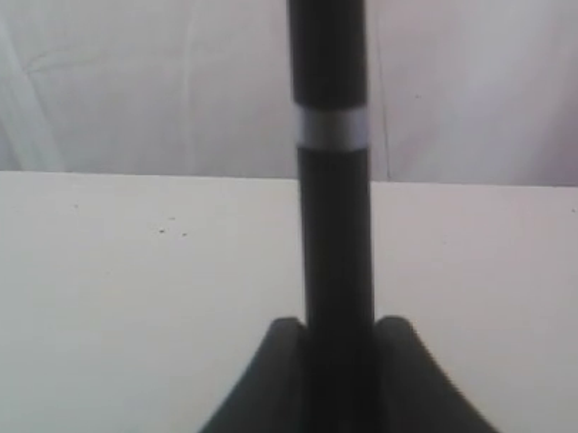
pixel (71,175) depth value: 25.5in
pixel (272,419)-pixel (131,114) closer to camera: pixel (272,419)
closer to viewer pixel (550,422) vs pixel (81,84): pixel (550,422)
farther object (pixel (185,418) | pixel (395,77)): pixel (395,77)
